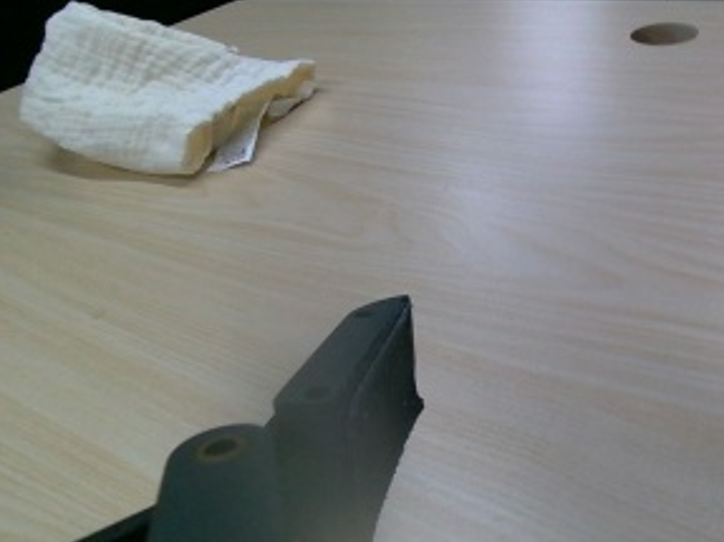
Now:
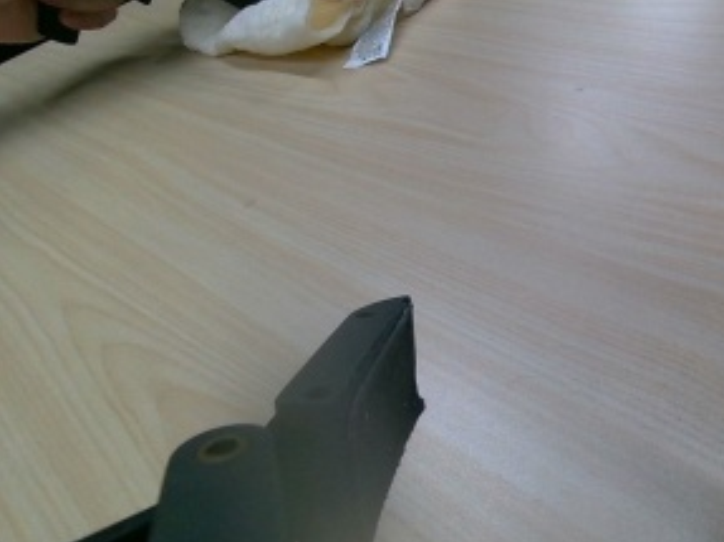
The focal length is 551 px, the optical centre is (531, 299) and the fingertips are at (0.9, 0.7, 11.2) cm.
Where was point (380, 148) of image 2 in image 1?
[245, 251]
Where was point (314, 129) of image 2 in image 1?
[176, 235]
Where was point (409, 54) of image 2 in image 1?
[280, 156]
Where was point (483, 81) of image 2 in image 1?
[353, 183]
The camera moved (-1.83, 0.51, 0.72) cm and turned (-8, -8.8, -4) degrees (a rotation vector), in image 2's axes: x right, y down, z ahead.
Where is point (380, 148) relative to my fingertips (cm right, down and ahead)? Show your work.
In image 1: (245, 251)
Lens distortion: small
Corrected for the turn = (245, 251) rotated by (8, 8.8, 4) degrees = (346, 161)
Shift in x = 346 - 380 = -34 px
Pixels from centre = 346 - 531 = -185 px
Depth = (focal length * move right - pixels from centre * move ahead) / shift = (551 * (-1.83) - (-185) * 0.72) / (-34) = (-1008.33 - (-133.2)) / (-34) = -875.13 / (-34) = 25.7 cm
Right of the camera = (x - centre x) * depth / focal length = (380 - 531) * 25.7 / 551 = -7.0 cm
Down from the camera = (y - centre y) * depth / focal length = (148 - 299) * 25.7 / 551 = -7.0 cm
Offset = (right, down, depth) - fingertips = (-7.0, -7.0, 25.7) - (0.9, 0.7, 11.2) = (-7.9, -7.7, 14.5) cm
Between the fingers? no
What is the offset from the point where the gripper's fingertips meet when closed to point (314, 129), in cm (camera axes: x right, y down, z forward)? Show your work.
In image 1: (176, 235)
Lens distortion: small
Corrected for the turn = (176, 235) rotated by (8, 8.8, 4) degrees = (285, 143)
Shift in x = 285 - 314 = -29 px
Pixels from centre = 285 - 531 = -246 px
Depth = (focal length * move right - pixels from centre * move ahead) / shift = (551 * (-1.83) - (-246) * 0.72) / (-29) = (-1008.33 - (-177.12)) / (-29) = -831.21 / (-29) = 28.7 cm
Right of the camera = (x - centre x) * depth / focal length = (314 - 531) * 28.7 / 551 = -11.3 cm
Down from the camera = (y - centre y) * depth / focal length = (129 - 299) * 28.7 / 551 = -8.9 cm
Offset = (right, down, depth) - fingertips = (-11.3, -8.9, 28.7) - (0.9, 0.7, 11.2) = (-12.2, -9.6, 17.5) cm
Between the fingers? no
